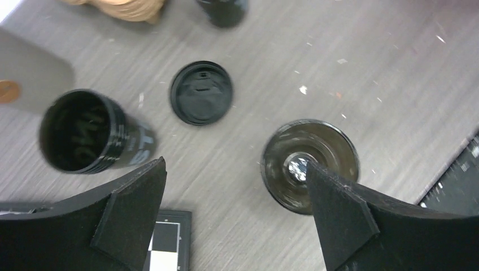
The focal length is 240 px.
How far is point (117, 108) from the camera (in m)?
0.259
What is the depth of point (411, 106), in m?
0.305
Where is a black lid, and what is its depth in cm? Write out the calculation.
Pixel: (201, 86)
Edges: (201, 61), (201, 125)
Size in the image = 125 - 61 = 64 px
True size ≈ 9.0 cm
Depth = focal length * true size / size in the image = 240 * 9.0 / 64 = 33.8 cm
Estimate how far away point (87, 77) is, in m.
0.397
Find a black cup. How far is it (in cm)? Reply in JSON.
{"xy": [95, 140], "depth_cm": 31.4}
